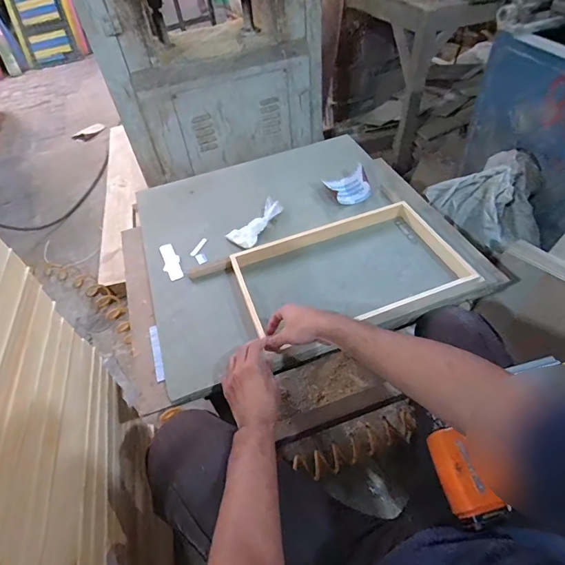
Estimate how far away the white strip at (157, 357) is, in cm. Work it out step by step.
Endpoints: (152, 325), (161, 382)
Real size: about 10.0 cm
Size in the image = sqrt((161 - 152)^2 + (382 - 325)^2) = 58 px
Focal length: about 380 px
Depth = focal length * real size / size in the image = 380 * 10.0 / 58 = 65.5 cm
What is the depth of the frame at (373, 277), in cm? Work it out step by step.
Endpoints: (249, 315), (456, 250)
Real size: about 40.9 cm
Size in the image = sqrt((456 - 249)^2 + (315 - 250)^2) = 217 px
Depth = focal length * real size / size in the image = 380 * 40.9 / 217 = 71.6 cm
